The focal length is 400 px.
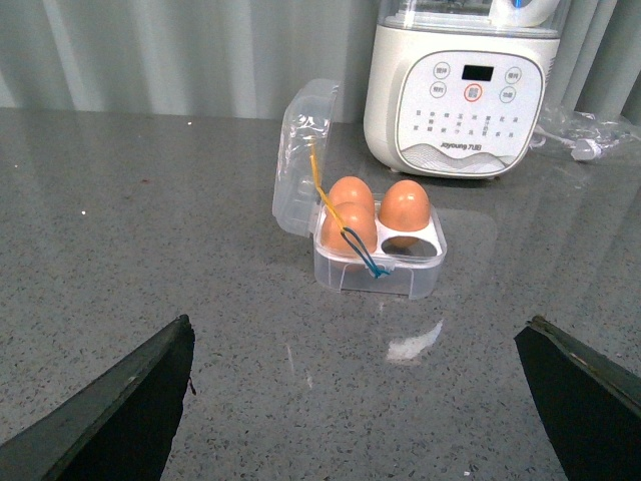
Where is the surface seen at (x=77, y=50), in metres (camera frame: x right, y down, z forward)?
(-0.407, -0.329, 0.665)

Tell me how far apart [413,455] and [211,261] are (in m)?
0.214

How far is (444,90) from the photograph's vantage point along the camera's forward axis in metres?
0.422

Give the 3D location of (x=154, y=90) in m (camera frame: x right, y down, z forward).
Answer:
(-0.293, -0.276, 0.704)

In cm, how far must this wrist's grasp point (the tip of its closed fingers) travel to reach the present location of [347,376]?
15.0

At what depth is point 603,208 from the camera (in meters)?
0.465

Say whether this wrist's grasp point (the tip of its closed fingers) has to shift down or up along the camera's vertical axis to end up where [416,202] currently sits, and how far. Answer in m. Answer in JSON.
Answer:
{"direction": "up", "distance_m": 0.057}

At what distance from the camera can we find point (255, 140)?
0.617 m

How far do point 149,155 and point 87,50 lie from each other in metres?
0.289

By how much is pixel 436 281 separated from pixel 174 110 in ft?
2.003

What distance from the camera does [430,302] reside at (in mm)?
305

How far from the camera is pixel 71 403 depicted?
69mm

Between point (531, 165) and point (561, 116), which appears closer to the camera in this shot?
point (531, 165)

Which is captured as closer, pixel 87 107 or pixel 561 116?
pixel 561 116

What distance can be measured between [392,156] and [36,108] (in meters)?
0.664

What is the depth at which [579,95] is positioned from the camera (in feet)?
2.279

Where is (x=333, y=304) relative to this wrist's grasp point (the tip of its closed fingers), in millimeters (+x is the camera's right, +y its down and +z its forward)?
(1, 21, 194)

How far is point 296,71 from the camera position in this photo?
69.2cm

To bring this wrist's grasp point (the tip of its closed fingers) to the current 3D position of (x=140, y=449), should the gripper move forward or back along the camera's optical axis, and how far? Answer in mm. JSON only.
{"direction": "back", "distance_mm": 25}

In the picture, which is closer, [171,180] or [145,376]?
[145,376]

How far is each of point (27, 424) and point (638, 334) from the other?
0.391 meters

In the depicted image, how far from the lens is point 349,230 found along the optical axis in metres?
0.277

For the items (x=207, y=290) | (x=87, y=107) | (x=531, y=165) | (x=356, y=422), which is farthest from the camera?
(x=87, y=107)

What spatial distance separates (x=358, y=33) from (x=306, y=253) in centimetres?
46.5

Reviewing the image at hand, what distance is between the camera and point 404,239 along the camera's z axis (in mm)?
327

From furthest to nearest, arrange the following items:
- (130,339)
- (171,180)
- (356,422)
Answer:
(171,180), (130,339), (356,422)

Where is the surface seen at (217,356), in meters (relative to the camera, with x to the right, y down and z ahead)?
(-0.064, 0.068, 0.250)
